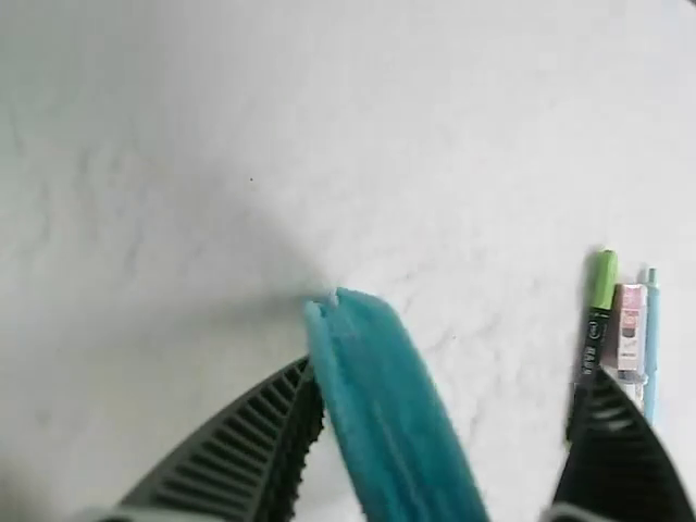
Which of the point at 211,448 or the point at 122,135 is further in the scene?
the point at 122,135

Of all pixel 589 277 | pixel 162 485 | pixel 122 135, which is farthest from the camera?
pixel 589 277

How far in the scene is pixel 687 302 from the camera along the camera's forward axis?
0.323m

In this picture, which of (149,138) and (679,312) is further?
(679,312)

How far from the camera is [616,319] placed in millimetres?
301

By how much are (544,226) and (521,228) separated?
16 millimetres

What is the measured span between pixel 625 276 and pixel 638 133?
8.9 cm

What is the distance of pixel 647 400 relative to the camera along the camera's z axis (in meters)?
0.314

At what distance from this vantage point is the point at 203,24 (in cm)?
22.4

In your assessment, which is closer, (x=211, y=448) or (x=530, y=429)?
(x=211, y=448)

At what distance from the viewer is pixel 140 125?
219 millimetres

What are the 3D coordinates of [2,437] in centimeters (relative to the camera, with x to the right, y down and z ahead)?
(-14.9, 7.6, 21.2)

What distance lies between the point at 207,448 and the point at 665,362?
0.330 meters

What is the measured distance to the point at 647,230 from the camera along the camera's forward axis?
0.311 metres

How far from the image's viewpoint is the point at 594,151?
0.296 m

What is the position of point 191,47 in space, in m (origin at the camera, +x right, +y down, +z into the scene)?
(-0.070, -0.098, 0.223)

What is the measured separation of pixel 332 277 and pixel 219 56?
0.383ft

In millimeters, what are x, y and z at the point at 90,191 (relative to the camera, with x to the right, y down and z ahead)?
(-112, -31, 215)

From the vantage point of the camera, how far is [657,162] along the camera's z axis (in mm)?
311

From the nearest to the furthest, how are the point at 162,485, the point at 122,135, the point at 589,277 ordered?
the point at 162,485 → the point at 122,135 → the point at 589,277

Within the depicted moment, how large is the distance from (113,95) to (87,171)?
0.115 ft

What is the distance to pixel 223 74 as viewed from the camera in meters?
0.228

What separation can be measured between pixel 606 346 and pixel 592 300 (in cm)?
3.0
